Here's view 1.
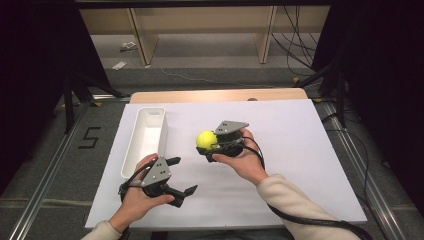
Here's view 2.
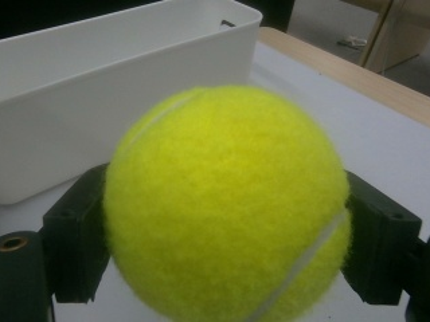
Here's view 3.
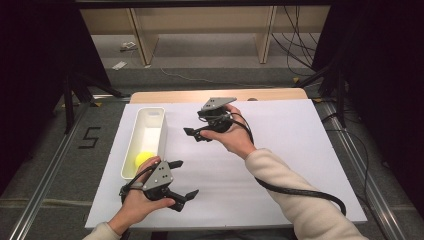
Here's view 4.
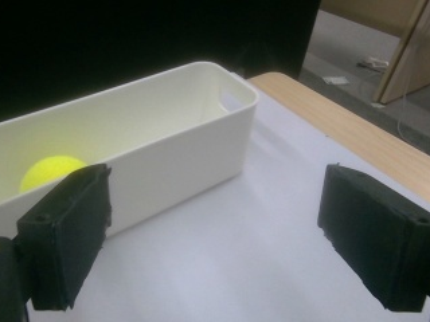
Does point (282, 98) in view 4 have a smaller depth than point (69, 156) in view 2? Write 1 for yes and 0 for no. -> 0
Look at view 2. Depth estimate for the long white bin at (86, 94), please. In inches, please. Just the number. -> 7.9
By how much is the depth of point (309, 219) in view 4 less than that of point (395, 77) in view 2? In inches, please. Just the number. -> 58.8
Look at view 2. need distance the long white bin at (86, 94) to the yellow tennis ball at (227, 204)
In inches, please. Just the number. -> 7.0
